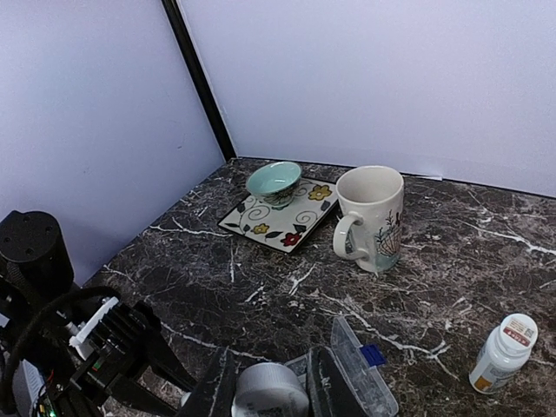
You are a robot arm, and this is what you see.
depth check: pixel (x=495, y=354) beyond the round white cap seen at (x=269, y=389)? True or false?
True
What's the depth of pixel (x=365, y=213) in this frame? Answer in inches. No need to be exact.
14 inches
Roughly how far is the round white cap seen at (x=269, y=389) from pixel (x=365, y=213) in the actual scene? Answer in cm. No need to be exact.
31 centimetres
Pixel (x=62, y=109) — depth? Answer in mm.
563 millimetres
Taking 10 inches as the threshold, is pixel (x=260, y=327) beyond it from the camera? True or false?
True
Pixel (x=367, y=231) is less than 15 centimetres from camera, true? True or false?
False
